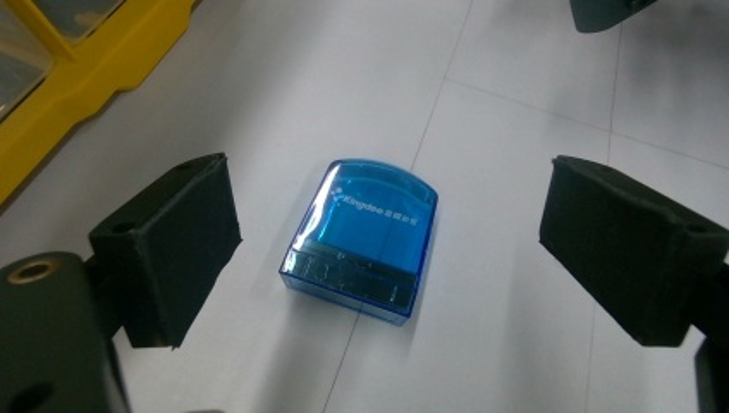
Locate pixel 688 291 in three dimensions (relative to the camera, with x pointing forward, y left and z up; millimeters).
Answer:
(67, -59, -15)

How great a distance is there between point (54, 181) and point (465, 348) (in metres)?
0.193

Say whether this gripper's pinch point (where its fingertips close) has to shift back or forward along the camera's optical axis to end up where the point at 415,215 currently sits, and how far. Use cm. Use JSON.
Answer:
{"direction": "forward", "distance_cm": 4.0}

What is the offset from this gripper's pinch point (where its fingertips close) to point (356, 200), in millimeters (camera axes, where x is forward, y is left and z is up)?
(41, 8, -2)

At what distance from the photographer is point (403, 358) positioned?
144mm

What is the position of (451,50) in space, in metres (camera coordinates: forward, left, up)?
(0.216, -0.051, 0.091)

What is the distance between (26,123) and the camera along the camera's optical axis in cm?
15.2

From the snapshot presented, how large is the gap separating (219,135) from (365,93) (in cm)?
7.8

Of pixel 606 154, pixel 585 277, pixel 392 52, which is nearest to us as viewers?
pixel 585 277

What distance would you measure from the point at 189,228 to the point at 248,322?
8.1cm

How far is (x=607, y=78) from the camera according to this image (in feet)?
0.702

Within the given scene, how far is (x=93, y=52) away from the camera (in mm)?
168

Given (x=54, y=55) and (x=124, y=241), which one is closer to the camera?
(x=124, y=241)

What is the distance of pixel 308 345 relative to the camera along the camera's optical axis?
14.4cm

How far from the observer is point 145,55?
188 millimetres

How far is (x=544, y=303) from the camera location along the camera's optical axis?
0.156 meters

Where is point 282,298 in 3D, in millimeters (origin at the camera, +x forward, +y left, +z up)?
(151, 33, -37)

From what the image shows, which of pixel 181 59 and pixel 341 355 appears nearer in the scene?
pixel 341 355

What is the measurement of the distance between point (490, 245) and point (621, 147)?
0.315 ft

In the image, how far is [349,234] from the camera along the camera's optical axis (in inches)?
5.61

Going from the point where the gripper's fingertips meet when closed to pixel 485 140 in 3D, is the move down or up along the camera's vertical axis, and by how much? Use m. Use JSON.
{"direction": "up", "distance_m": 0.029}

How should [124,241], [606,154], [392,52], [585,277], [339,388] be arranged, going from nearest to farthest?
[124,241] → [585,277] → [339,388] → [606,154] → [392,52]

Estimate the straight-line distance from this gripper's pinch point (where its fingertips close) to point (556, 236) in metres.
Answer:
0.047

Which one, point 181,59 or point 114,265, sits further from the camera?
point 181,59

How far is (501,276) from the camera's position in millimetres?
160

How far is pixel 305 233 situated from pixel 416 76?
11.6 centimetres
